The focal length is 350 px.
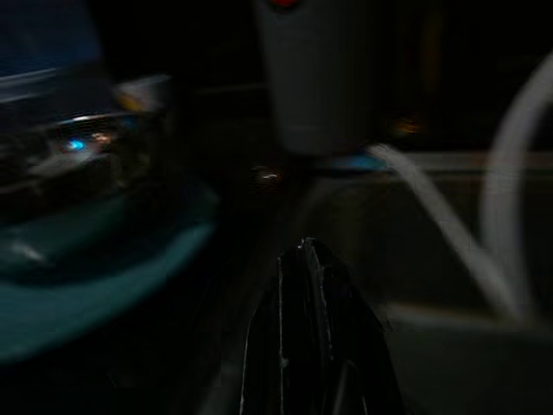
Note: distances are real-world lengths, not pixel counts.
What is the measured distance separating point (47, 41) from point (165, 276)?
432mm

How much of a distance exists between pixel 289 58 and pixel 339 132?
0.084 m

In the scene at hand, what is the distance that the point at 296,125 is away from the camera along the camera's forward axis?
13.53 inches

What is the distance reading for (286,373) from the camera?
0.213 feet

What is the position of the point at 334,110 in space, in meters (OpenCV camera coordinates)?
(0.057, -0.087, 0.328)

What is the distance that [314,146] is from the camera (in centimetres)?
35.1

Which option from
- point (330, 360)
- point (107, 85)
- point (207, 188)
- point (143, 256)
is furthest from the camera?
point (107, 85)

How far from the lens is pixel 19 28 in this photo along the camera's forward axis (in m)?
0.440

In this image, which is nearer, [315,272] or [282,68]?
[315,272]

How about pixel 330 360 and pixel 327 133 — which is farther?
pixel 327 133

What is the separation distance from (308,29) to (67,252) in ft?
0.824

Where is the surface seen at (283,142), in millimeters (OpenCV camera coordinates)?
(10, -64, 372)

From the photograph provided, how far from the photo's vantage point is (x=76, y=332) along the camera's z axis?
173mm

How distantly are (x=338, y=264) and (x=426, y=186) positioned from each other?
0.857 feet

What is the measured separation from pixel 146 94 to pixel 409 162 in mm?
343

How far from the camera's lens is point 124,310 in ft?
0.593

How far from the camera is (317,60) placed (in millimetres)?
307

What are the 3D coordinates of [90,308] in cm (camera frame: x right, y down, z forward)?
(-9.4, 5.4, 17.7)

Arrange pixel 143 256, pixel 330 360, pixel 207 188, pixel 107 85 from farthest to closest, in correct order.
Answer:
pixel 107 85, pixel 207 188, pixel 143 256, pixel 330 360

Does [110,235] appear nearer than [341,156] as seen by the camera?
Yes

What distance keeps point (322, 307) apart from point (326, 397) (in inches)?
0.71

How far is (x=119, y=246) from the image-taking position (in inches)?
8.85

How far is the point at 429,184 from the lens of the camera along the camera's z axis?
319 millimetres
